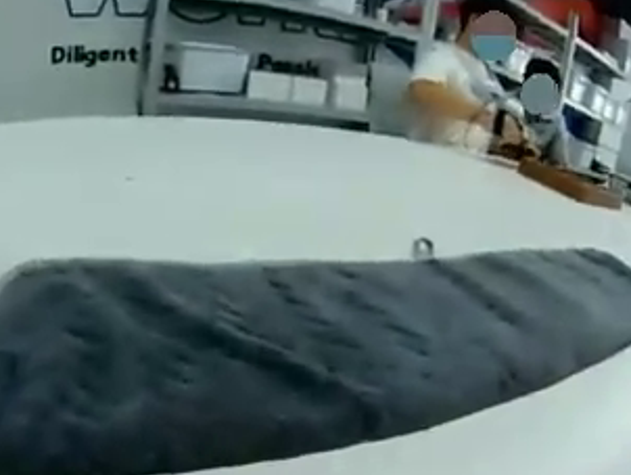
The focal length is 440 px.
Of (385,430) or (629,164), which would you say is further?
(629,164)

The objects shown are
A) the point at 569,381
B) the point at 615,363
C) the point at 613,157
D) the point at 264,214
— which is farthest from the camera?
the point at 613,157

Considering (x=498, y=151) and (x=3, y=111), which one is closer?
(x=498, y=151)

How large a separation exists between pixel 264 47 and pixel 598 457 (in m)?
2.953

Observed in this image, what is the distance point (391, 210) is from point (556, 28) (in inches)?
138.37

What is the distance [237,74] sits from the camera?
237.6 cm

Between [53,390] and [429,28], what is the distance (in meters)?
2.760

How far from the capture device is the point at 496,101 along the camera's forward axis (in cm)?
154.4

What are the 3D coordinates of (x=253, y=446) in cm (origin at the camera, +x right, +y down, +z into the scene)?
(-2.6, 8.8, 17.2)

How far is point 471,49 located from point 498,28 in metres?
0.147

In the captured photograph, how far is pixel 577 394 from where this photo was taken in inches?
10.03

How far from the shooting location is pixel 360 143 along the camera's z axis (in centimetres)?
107.0

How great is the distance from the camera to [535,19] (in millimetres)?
2940

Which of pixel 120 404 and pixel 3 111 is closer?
pixel 120 404

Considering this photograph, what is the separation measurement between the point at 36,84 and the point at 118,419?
8.976 ft

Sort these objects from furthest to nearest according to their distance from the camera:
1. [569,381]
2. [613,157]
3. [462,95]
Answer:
[613,157]
[462,95]
[569,381]

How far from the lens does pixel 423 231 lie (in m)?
0.502

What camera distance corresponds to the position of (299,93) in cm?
258.6

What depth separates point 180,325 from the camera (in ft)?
0.780

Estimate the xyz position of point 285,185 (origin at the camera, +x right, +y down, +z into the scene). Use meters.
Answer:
(-0.039, -0.068, 0.572)

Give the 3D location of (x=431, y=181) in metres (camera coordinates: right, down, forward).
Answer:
(0.212, -0.107, 0.790)

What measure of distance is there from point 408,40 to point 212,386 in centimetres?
322.2

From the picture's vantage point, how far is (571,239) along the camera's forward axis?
65.3 cm
